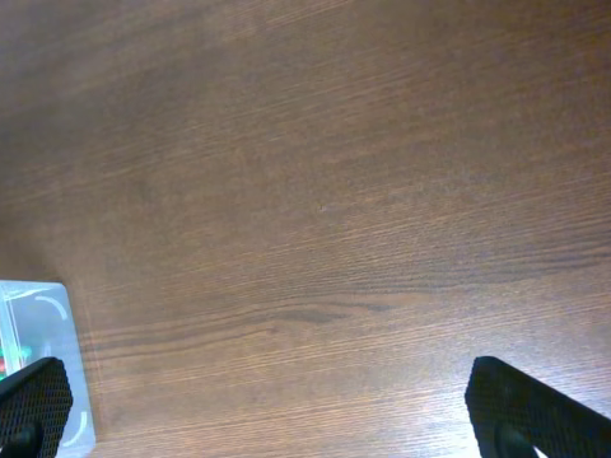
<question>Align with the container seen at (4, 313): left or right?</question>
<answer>Left, judging by the image.</answer>
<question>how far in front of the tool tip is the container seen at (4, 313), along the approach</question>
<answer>Around 180 mm forward.</answer>
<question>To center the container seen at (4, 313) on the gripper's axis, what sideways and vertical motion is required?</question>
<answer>You'd move 195 mm left and 116 mm down.</answer>
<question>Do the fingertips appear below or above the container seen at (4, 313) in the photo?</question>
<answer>The fingertips appear below the container seen at (4, 313) in the photo.</answer>
